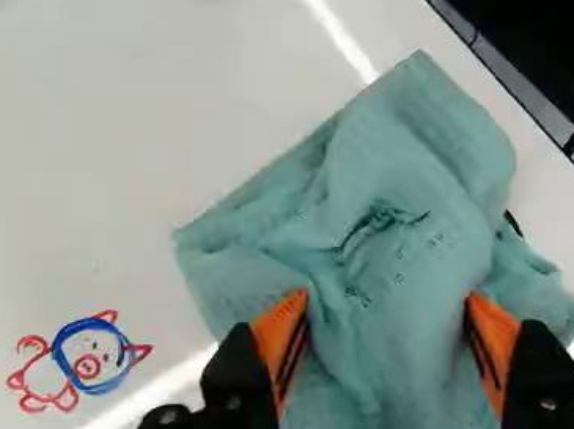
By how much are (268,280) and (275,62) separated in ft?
0.50

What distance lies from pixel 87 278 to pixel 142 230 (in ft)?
0.14

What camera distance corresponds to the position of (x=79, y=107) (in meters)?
0.29

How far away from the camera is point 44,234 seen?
0.27 metres

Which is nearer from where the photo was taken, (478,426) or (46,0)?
(478,426)

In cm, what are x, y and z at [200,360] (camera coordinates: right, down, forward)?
(-4.6, 8.1, 22.0)

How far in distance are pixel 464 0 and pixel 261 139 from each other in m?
0.17

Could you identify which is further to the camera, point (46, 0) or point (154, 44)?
point (46, 0)

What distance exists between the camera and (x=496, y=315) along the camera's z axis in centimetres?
14.1

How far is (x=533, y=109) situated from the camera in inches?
8.45

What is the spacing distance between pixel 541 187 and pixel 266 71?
7.54 inches

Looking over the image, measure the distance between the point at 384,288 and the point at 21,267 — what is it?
22.1 cm

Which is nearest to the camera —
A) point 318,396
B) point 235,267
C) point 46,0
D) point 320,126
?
point 318,396

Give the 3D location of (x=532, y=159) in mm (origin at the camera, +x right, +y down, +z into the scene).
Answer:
(145, -34, 201)

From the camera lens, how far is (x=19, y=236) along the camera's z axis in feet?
0.90

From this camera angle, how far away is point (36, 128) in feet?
0.97

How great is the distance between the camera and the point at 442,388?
0.15 metres

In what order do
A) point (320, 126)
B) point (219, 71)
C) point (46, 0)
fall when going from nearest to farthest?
point (320, 126) < point (219, 71) < point (46, 0)

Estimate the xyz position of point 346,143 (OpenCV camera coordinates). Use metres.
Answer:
(0.030, -0.036, 0.190)

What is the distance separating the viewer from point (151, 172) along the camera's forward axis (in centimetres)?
26.4

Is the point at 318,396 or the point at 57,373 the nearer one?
the point at 318,396

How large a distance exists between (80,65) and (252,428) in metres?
0.28

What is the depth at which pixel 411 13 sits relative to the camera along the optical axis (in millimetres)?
252
